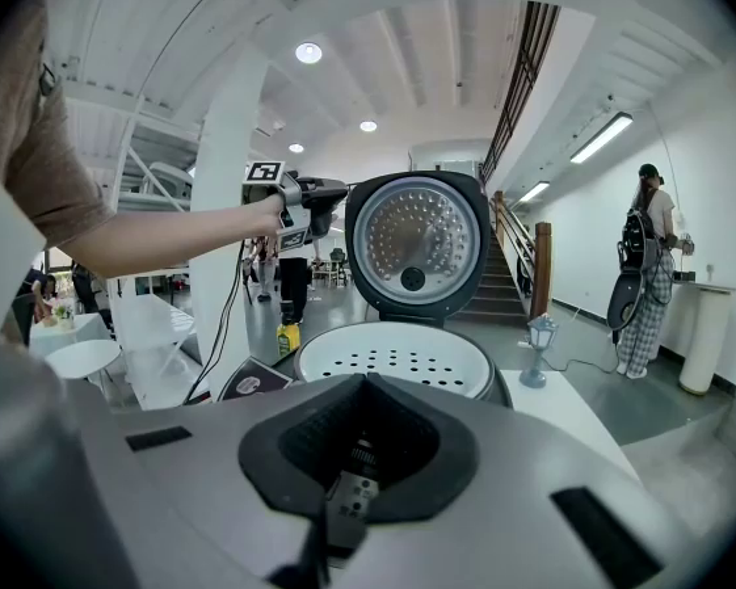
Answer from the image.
* **camera-to-point (549, 284) distance:** 1.8m
* **point (236, 163) range from camera:** 0.9m
* **estimated depth of point (458, 108):** 4.7m
* **point (343, 165) to point (236, 163) straight line:** 7.1m
